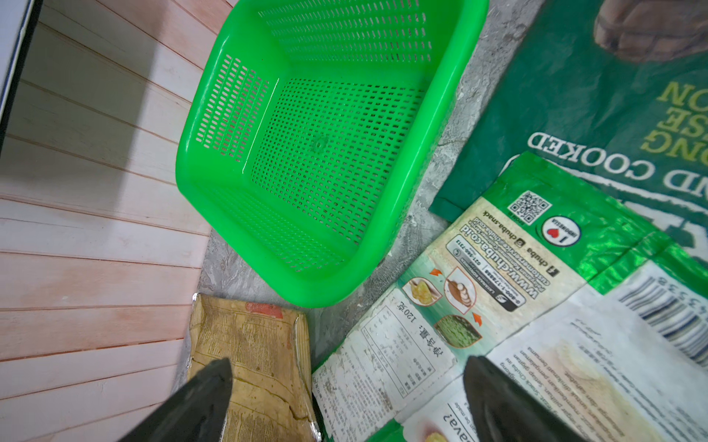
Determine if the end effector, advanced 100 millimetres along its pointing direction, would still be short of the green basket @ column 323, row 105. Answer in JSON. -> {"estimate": true}
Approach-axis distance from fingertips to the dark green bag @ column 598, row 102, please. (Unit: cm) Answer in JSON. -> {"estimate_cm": 12.3}
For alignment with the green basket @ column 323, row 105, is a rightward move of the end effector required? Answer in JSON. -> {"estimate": false}
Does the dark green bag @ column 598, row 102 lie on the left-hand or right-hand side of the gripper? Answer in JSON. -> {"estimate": "right"}
